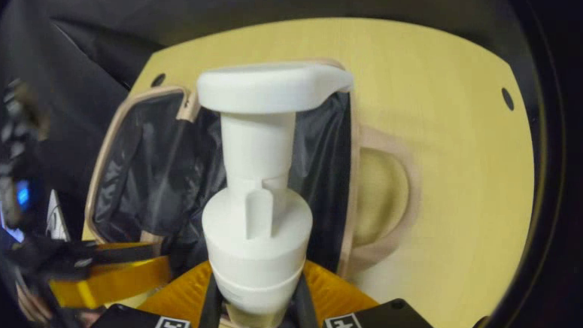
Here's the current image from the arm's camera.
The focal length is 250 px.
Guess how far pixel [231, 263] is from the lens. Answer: 7.8 cm.
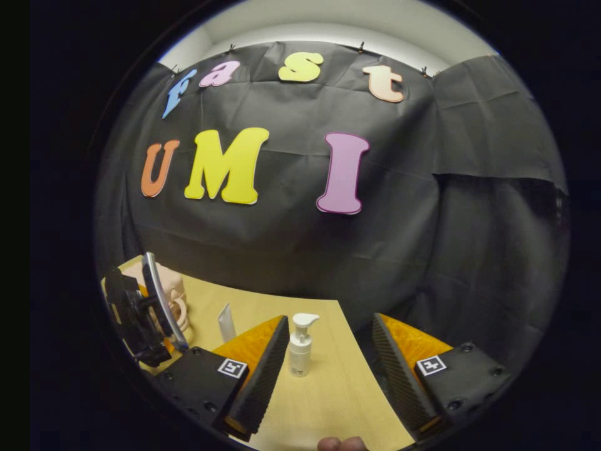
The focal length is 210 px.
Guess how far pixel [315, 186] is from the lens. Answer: 74.3 cm.
